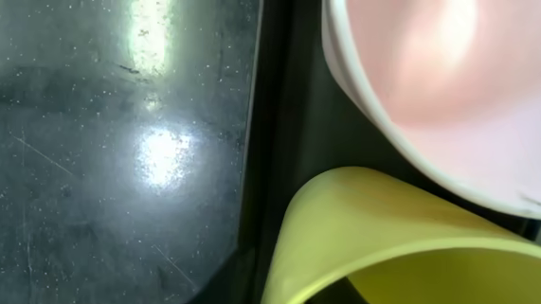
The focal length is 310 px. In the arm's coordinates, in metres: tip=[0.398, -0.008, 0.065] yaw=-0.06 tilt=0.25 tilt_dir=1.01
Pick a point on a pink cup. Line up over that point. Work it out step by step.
Pink cup: at (459, 85)
Spot straight below the gripper: (258, 227)
Error right in the image: about 0.076 m
Error up in the image: about 0.061 m
Image right, in the arm's axes = (cos(yaw), sin(yaw)) = (cos(-0.06), sin(-0.06)) = (0.998, -0.060)
Image up, in the arm's axes = (-sin(yaw), cos(yaw)) = (0.060, 0.998)
Move = error right * image right + error up * image up = 0.076 * (0.998, -0.060) + 0.061 * (0.060, 0.998) = (0.080, 0.056) m
Target = tip + move = (0.398, -0.008) + (0.080, 0.056) = (0.478, 0.048) m
Length of the move = sqrt(0.080^2 + 0.056^2) = 0.098 m
Lined up before moving (within 0.02 m)? 0.098 >= 0.02, so no
